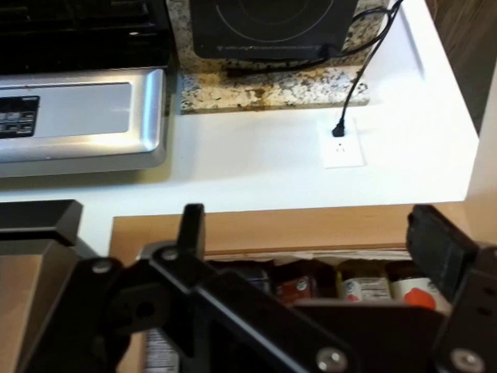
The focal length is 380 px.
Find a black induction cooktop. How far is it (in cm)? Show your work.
Position in the image: (244, 29)
Opposite edges: (192, 29), (347, 29)
Size in the image = 347 - 192 = 155 px
Physical size: about 28.4 cm
Distance = focal length * physical size / size in the image = 380 * 28.4 / 155 = 69.6 cm
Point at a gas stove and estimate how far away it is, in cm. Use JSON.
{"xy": [37, 74], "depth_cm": 71.5}
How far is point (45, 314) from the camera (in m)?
0.28
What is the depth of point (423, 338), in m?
0.09
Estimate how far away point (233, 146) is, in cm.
79.4
